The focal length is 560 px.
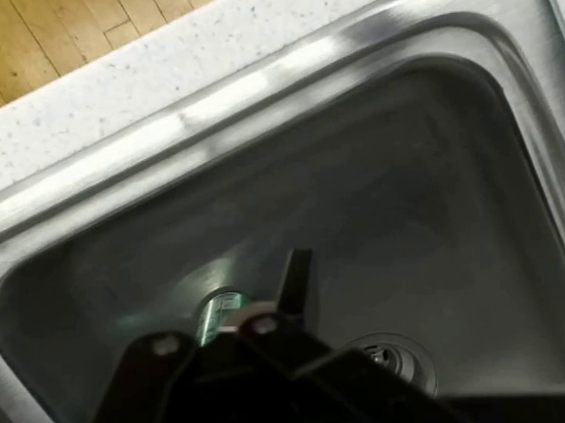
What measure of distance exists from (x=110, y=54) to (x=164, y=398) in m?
0.270

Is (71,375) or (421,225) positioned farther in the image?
(421,225)

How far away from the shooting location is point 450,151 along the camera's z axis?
463 mm

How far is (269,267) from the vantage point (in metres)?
0.502

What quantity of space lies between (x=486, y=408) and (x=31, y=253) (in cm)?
33.3

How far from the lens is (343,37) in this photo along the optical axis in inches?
12.56

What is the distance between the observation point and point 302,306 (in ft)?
0.414

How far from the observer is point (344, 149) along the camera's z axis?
468 millimetres

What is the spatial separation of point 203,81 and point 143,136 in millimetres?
47

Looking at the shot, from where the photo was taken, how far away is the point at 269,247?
0.496 metres

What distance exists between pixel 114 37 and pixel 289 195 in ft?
2.732

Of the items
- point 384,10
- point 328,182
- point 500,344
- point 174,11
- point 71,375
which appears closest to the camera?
point 384,10

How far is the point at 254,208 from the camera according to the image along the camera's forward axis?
48.4cm

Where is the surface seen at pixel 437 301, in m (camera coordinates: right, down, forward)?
(0.146, 0.085, 0.515)

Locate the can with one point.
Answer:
(217, 313)

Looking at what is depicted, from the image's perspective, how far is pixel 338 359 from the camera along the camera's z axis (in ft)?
0.316

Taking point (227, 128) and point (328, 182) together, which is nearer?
point (227, 128)

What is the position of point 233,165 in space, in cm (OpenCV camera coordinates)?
(-3.9, -3.8, 47.1)
